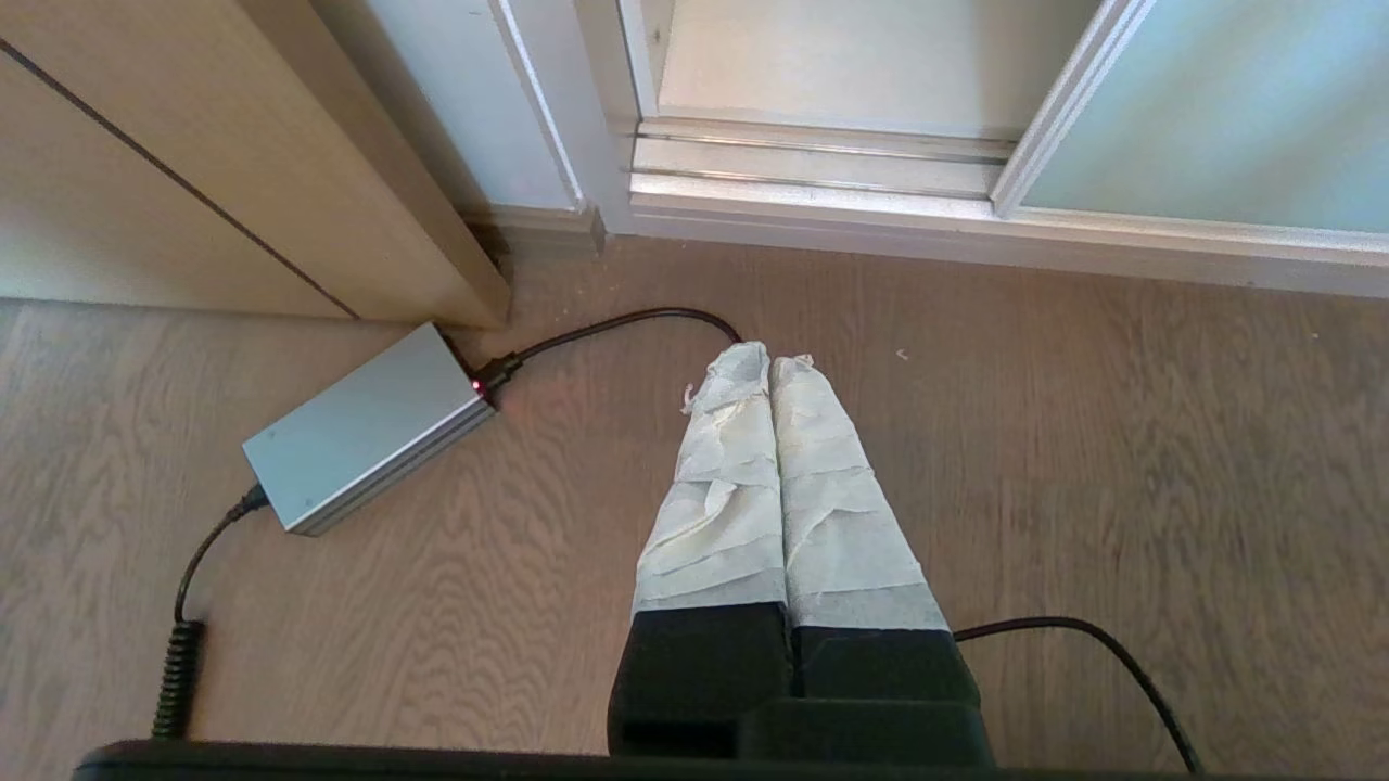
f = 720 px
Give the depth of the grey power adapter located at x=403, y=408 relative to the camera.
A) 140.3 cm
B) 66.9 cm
B
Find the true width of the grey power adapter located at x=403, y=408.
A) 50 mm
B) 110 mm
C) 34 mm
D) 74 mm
B
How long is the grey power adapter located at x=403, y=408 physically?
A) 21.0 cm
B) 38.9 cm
A
